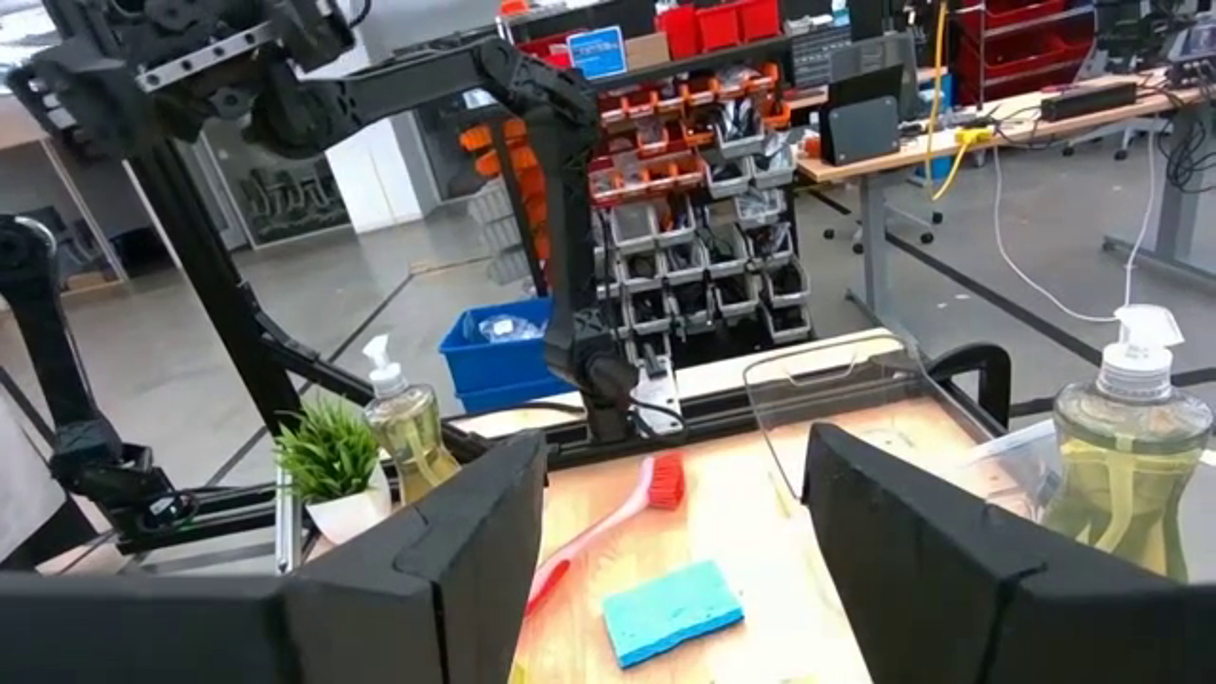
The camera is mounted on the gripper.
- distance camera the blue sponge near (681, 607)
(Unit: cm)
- roughly 49.0 cm
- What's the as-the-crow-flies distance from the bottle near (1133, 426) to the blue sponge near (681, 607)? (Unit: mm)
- roughly 325 mm
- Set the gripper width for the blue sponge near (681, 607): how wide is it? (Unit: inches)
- roughly 2.1 in
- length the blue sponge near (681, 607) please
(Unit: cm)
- roughly 10.2 cm
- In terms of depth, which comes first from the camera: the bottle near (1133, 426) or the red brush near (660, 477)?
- the bottle
